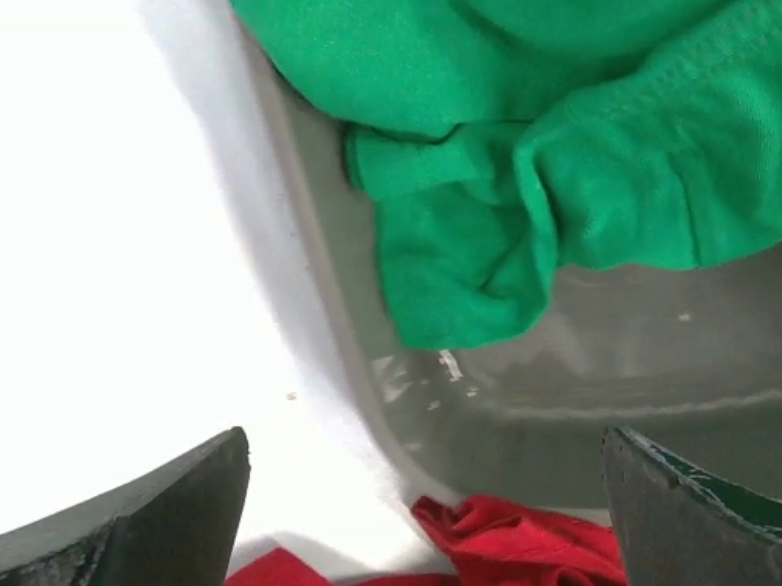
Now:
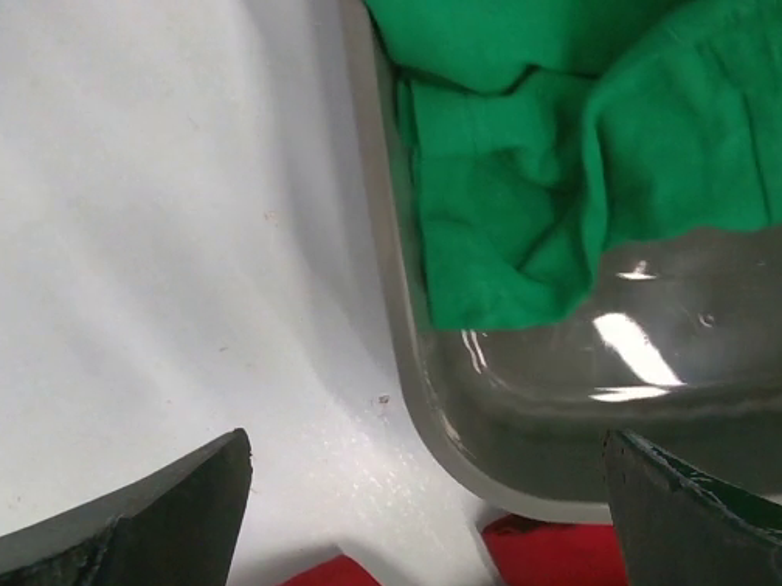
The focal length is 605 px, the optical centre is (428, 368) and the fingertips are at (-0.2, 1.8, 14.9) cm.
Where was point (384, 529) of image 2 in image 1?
[318, 519]
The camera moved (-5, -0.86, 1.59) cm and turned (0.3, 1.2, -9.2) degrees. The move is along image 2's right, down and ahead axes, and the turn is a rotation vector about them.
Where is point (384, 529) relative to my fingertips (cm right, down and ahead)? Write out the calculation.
Match in image 1: (318, 519)
Lens distortion: small
Without the rotation = (318, 519) rotated by (-0.3, -1.2, 9.2) degrees = (282, 502)
Shift in x = 282 - 384 = -102 px
Pixels from centre = 282 - 428 = -146 px
Depth = (focal length × move right - pixels from centre × move ahead) / shift = (605 × (-5) - (-146) × 1.59) / (-102) = (-3025 - (-232.14)) / (-102) = -2792.86 / (-102) = 27.4 cm
Right of the camera = (x - centre x) × depth / focal length = (384 - 428) × 27.4 / 605 = -2.0 cm
Down from the camera = (y - centre y) × depth / focal length = (529 - 368) × 27.4 / 605 = 7.3 cm
Offset = (right, down, depth) - fingertips = (-2.0, 7.3, 27.4) - (-0.2, 1.8, 14.9) = (-1.8, 5.5, 12.5) cm
Between the fingers? no
